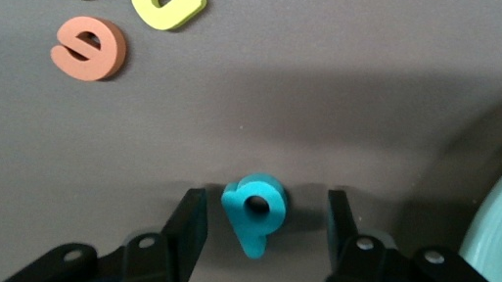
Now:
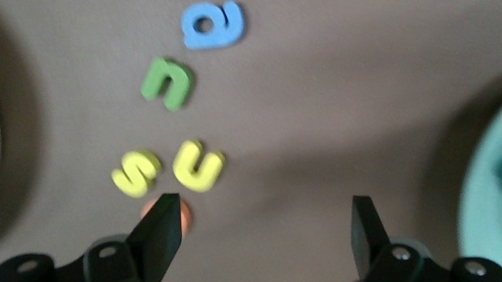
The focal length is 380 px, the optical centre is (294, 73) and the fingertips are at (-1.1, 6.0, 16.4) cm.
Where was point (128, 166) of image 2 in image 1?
out of view
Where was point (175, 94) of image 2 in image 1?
out of view
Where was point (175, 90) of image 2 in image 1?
out of view
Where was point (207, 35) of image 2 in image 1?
out of view
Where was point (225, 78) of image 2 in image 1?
out of view
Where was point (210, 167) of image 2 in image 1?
[182, 7]
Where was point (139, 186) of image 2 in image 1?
out of view
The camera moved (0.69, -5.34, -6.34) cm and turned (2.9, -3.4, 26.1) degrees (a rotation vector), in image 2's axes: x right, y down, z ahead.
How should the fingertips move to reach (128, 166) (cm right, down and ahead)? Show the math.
In image 1: out of view, so can't triangulate
Estimated depth ≈ 21.5 cm
Right of the camera = (x − centre x) × depth ÷ focal length = (128 − 294) × 21.5 ÷ 380 = -9.4 cm
Down from the camera = (y − centre y) × depth ÷ focal length = (166 − 73) × 21.5 ÷ 380 = 5.3 cm
From the fingertips = (right, down, depth) − fingertips = (-9.4, 5.3, 21.5) − (-1.1, 6.0, 16.4) = (-8.3, -0.7, 5.1) cm
Between the fingers? no
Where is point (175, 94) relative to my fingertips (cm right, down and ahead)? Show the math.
In image 1: out of view, so can't triangulate
Estimated depth ≈ 20.9 cm
Right of the camera = (x − centre x) × depth ÷ focal length = (175 − 294) × 20.9 ÷ 380 = -6.5 cm
Down from the camera = (y − centre y) × depth ÷ focal length = (94 − 73) × 20.9 ÷ 380 = 1.2 cm
From the fingertips = (right, down, depth) − fingertips = (-6.5, 1.2, 20.9) − (-1.1, 6.0, 16.4) = (-5.4, -4.8, 4.5) cm
Between the fingers? no
